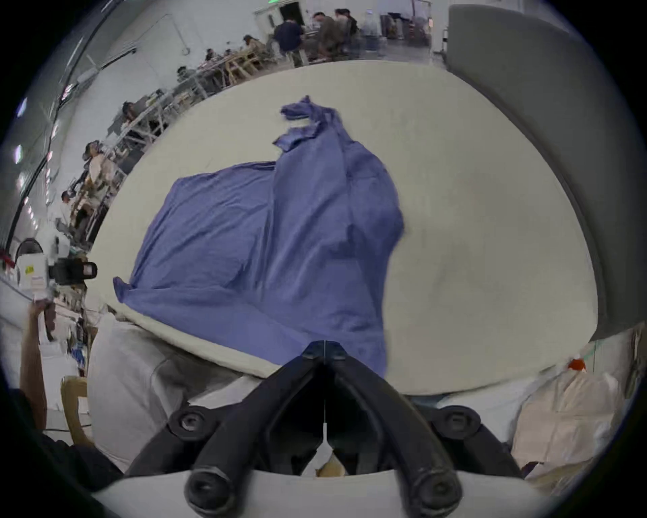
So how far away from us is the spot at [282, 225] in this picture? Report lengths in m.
0.281 m
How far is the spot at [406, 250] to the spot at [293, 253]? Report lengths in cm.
15.2 cm
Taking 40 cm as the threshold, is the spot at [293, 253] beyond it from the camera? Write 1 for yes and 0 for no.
0
